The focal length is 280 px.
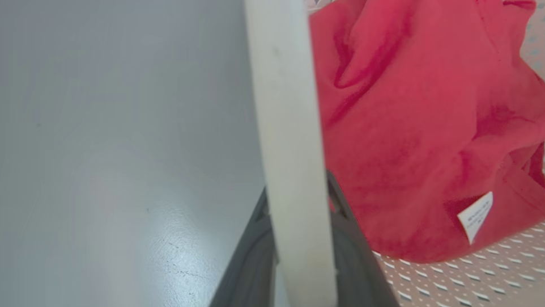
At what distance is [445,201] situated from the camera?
0.159 m

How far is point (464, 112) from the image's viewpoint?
14.0cm

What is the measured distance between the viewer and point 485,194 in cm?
15.0

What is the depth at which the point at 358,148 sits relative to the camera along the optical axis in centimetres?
15.9

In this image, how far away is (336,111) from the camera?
160 millimetres

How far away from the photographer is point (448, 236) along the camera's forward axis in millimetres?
163

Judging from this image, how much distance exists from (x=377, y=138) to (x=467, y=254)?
0.099 m

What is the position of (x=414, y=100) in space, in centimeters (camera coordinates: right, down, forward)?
(7.9, -2.9, 14.3)

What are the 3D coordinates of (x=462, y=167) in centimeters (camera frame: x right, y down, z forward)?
(11.2, 0.9, 15.0)

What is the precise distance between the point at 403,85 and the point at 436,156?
44 millimetres

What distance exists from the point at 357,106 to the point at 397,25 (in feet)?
0.180

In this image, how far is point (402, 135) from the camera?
0.487 ft

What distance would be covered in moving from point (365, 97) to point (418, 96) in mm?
29

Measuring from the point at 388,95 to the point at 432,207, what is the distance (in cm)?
7.7

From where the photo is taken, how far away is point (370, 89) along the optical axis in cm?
14.9

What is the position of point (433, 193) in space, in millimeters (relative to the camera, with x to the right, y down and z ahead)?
(96, 24, 155)

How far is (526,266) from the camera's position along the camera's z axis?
146mm
